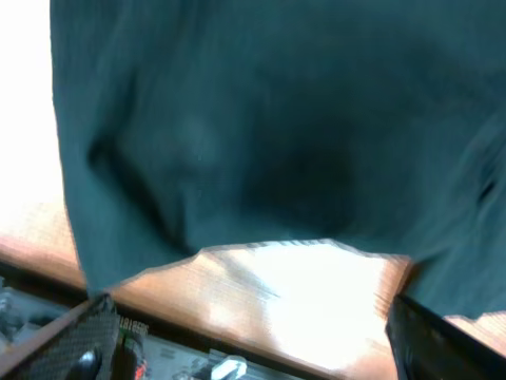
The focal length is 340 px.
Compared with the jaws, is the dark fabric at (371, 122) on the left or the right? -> Right.
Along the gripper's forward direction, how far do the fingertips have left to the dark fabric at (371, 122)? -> 16.4 centimetres.
